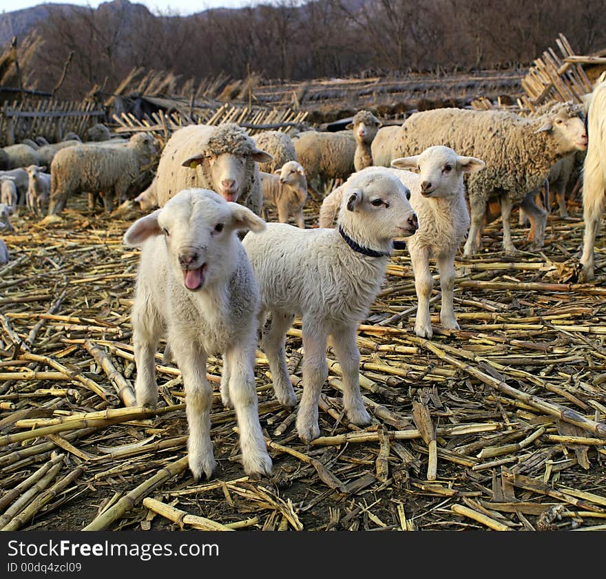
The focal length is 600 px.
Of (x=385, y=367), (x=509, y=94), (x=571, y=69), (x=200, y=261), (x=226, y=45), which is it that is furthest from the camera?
(x=226, y=45)

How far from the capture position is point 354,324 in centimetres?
339

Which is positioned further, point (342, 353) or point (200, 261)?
point (342, 353)

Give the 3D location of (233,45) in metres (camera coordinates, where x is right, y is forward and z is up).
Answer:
(-5.13, 44.75, 18.13)

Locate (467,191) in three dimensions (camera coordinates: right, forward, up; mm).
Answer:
(2078, 7602, 1241)

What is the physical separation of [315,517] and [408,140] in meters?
6.78

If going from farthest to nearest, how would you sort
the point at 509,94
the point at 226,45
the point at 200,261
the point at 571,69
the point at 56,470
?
the point at 226,45 > the point at 509,94 > the point at 571,69 > the point at 56,470 > the point at 200,261

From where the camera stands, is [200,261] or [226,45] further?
[226,45]

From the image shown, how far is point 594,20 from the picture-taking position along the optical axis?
32688mm

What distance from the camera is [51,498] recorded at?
2857 mm

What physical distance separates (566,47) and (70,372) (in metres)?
11.3

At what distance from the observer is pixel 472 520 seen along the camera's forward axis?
2.62 metres

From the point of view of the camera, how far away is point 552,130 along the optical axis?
7383mm

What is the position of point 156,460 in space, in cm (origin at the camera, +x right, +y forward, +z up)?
(-77, 317, -90)

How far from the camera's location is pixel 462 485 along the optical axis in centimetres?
288

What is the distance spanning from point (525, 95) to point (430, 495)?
13621 mm

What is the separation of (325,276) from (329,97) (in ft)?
63.3

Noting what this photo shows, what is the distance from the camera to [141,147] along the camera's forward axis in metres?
13.0

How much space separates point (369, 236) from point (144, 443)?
1.70 metres

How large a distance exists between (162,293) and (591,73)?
11.0 meters

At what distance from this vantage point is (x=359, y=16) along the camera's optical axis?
51344mm

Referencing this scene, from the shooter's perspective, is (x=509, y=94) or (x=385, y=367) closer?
(x=385, y=367)
